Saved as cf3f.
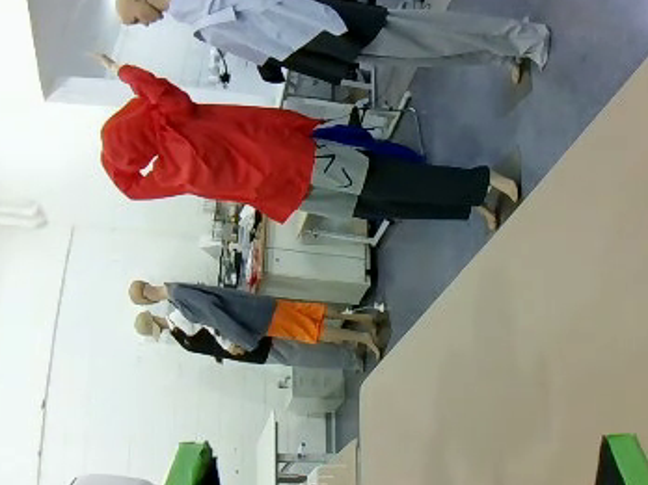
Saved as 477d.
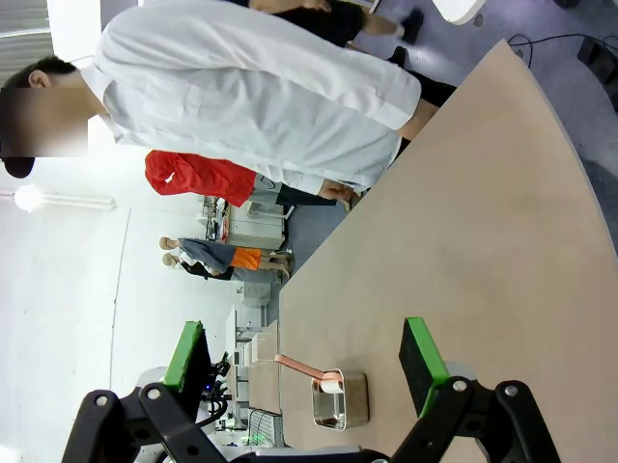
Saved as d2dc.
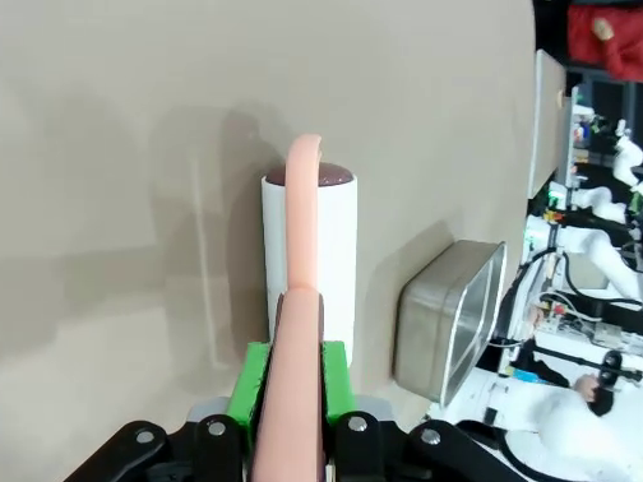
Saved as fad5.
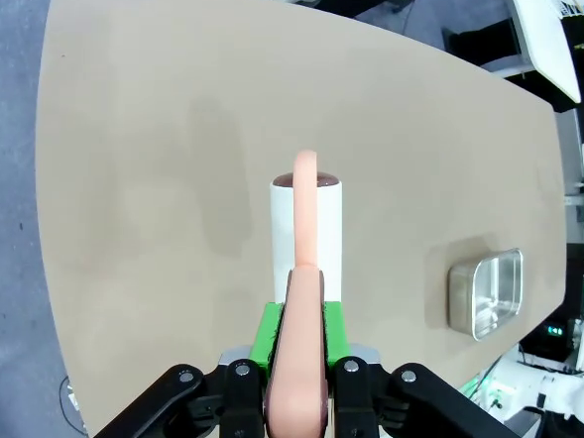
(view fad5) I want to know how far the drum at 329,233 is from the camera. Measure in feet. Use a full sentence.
Seen from the camera, the drum at 329,233 lies at a depth of 0.6 ft.
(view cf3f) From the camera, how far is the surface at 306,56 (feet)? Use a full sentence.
As far as I can tell, the surface at 306,56 is 7.4 ft from the camera.
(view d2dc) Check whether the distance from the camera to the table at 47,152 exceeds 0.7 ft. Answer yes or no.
no
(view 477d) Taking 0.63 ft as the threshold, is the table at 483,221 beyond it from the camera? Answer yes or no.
yes
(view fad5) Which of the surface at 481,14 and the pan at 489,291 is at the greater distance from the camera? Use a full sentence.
As for the surface at 481,14 and the pan at 489,291, the farther away is the surface at 481,14.
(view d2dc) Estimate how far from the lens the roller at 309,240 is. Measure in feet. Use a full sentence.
The distance between the lens and the roller at 309,240 is 0.6 ft.
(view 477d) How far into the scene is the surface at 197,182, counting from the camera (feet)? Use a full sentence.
Along the camera's viewing axis, the surface at 197,182 is 8.1 ft out.
